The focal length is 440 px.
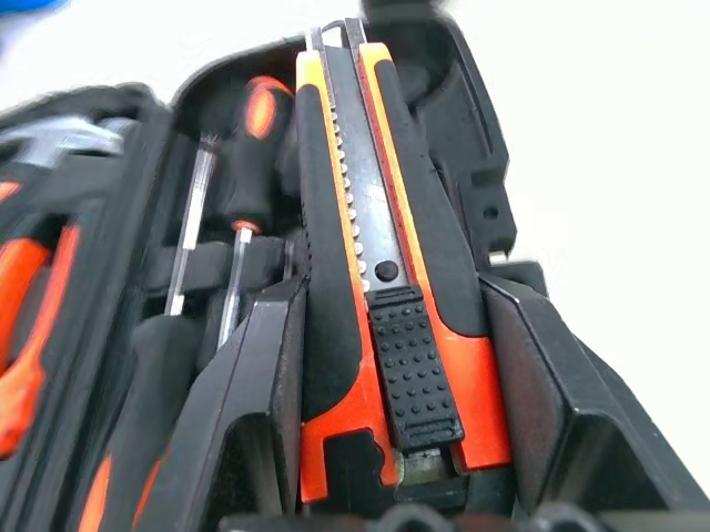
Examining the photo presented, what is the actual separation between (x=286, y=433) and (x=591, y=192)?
0.140 metres

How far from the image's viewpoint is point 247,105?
196mm

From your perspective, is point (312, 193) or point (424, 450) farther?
point (312, 193)

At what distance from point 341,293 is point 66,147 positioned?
0.668 ft

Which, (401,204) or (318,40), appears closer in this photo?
(401,204)

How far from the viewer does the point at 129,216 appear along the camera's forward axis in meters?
0.173

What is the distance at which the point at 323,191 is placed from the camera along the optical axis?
110 millimetres

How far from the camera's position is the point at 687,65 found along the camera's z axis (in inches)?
6.94

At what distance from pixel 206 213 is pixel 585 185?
0.143 meters

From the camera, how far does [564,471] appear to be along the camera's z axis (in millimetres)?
63

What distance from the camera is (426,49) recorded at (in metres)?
0.190

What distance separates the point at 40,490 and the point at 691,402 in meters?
0.178

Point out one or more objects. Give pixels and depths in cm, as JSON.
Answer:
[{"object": "orange-black utility knife", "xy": [377, 255], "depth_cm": 10.3}]

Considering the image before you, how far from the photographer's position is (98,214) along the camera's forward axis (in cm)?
18.0

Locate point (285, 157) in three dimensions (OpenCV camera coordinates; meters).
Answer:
(-0.027, -0.042, 0.168)

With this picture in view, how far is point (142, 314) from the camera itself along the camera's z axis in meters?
0.153

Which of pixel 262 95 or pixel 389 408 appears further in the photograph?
pixel 262 95

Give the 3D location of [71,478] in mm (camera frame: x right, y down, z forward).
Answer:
(-80, 60, 123)
